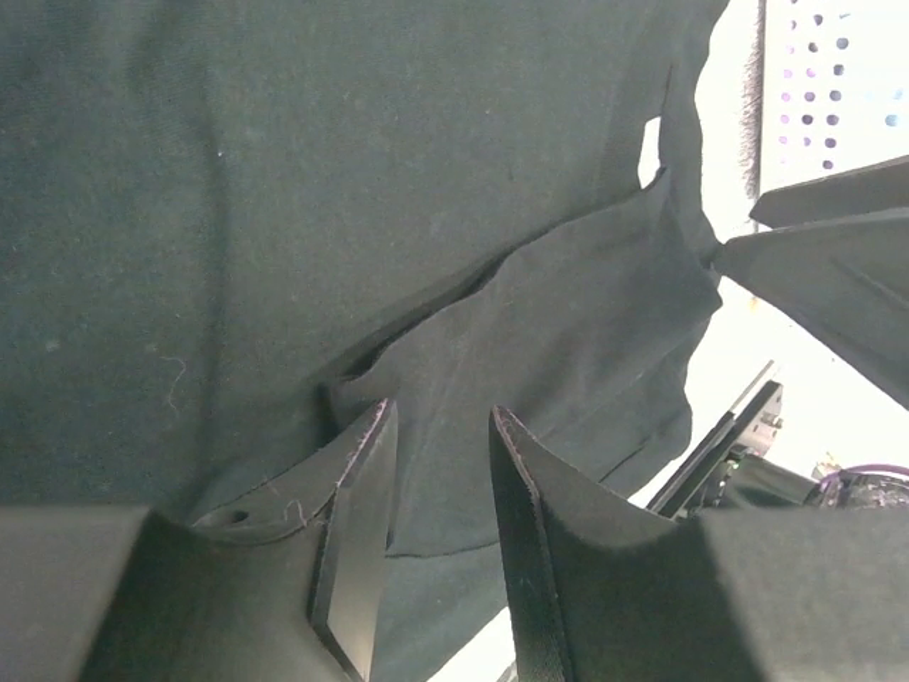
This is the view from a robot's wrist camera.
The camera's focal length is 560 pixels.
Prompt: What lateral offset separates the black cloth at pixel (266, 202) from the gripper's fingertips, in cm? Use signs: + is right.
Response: -4.4

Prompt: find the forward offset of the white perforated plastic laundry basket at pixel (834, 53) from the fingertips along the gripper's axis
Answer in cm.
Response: 18.2

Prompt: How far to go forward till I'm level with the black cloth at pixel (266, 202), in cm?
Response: 3.6

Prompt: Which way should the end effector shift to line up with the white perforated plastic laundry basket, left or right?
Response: right

